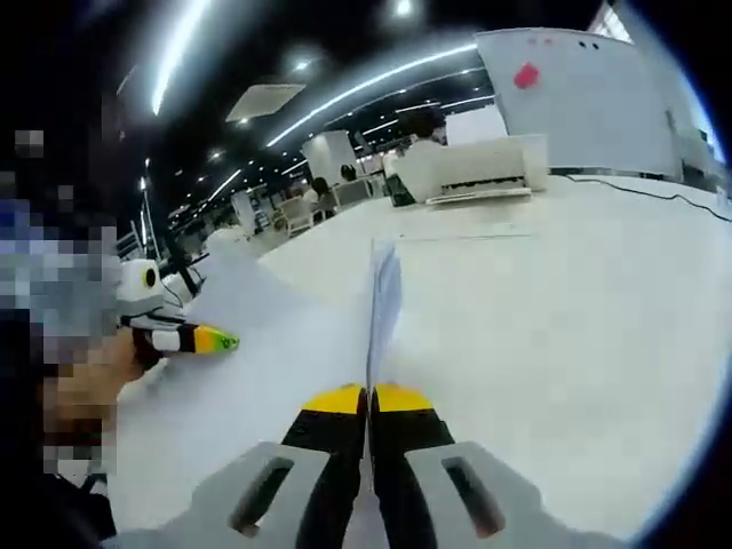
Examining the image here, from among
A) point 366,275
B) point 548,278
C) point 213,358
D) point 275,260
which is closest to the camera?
point 548,278

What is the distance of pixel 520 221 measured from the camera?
32.6cm

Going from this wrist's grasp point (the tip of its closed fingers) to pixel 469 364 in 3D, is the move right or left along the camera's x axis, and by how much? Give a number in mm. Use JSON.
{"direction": "right", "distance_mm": 56}

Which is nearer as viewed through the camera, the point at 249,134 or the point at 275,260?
the point at 275,260

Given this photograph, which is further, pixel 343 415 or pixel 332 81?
pixel 332 81

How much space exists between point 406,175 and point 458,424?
631mm

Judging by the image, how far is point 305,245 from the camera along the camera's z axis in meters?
0.64

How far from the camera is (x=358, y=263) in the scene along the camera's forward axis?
14.93 inches

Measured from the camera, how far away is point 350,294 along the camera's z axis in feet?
0.94

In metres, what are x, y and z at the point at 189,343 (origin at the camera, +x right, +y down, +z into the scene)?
(-0.183, 0.068, 0.193)

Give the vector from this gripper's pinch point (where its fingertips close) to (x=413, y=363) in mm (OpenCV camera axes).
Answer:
(21, 5, 32)

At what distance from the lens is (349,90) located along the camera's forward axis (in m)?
3.12

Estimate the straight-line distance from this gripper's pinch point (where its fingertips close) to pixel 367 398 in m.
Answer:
0.03

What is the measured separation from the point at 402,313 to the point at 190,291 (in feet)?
2.89

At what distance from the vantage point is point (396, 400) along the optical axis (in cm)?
9.2

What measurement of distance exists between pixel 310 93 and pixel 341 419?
408.4cm

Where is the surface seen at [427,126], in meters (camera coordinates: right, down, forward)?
(0.717, -1.808, 2.398)

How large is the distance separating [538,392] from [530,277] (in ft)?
0.43

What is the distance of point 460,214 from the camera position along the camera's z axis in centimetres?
45.7

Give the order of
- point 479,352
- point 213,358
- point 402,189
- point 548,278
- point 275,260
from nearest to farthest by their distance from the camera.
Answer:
point 479,352 < point 548,278 < point 213,358 < point 275,260 < point 402,189

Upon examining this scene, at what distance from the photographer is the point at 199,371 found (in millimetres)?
219

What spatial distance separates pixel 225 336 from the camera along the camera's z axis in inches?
8.58

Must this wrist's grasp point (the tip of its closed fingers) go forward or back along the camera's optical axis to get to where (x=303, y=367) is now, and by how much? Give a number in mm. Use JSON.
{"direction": "forward", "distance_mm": 61}

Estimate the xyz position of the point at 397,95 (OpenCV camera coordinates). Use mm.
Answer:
(633, -3799, 3929)

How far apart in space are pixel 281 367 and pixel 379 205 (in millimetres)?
785

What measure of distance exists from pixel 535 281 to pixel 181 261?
967 millimetres

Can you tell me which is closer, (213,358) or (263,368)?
(263,368)
